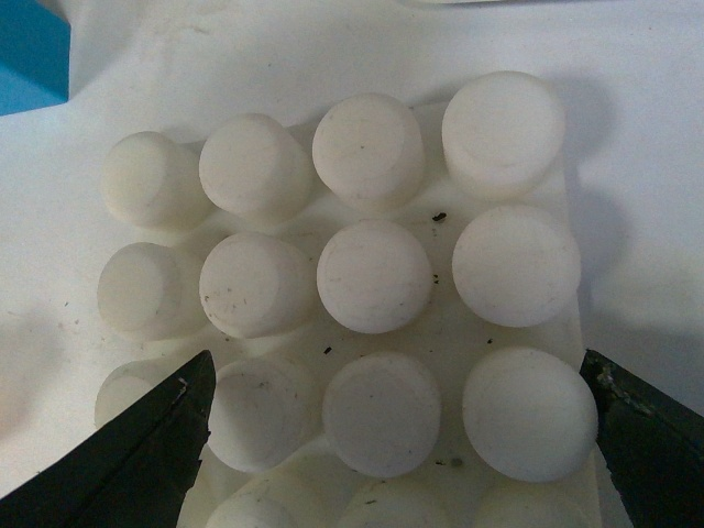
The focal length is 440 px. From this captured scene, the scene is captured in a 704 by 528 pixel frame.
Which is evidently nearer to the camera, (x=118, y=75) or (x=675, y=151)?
(x=675, y=151)

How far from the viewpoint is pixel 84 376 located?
0.148 meters

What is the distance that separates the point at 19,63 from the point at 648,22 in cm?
19.1

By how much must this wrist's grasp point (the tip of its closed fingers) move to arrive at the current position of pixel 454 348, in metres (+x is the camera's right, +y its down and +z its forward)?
(0.017, -0.003, 0.006)

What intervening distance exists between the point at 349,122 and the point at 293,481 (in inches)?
3.47

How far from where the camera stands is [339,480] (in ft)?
0.358

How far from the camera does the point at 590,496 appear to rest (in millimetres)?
94

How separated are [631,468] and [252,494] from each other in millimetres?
80

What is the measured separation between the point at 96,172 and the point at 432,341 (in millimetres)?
131

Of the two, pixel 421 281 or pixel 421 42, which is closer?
pixel 421 281

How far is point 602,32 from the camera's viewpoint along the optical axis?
0.378 feet

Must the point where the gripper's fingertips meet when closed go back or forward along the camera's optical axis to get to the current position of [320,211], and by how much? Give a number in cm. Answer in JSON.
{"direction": "forward", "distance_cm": 2.0}

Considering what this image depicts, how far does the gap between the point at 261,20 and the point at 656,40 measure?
0.115 meters

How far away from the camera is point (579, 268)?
0.285 ft

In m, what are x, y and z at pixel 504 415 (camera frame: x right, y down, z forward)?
(0.030, 0.028, 0.085)

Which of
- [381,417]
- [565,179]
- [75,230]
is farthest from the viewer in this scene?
[75,230]

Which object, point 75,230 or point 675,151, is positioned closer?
point 675,151

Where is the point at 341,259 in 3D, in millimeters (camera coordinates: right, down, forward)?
(-2, -2, 98)

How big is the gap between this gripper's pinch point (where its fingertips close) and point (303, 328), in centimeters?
2.8

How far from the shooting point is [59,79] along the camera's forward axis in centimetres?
15.8

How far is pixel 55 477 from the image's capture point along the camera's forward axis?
63mm

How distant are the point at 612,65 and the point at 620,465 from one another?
0.321 ft

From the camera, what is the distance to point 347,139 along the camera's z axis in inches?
3.98

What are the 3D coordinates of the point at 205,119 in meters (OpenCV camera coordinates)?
(-0.049, -0.050, 0.145)

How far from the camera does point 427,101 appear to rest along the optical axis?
0.125m

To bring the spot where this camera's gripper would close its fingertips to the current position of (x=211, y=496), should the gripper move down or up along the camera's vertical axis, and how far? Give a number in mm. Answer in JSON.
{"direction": "down", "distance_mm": 40}

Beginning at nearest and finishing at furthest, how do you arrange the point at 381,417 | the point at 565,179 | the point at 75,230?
the point at 381,417, the point at 565,179, the point at 75,230
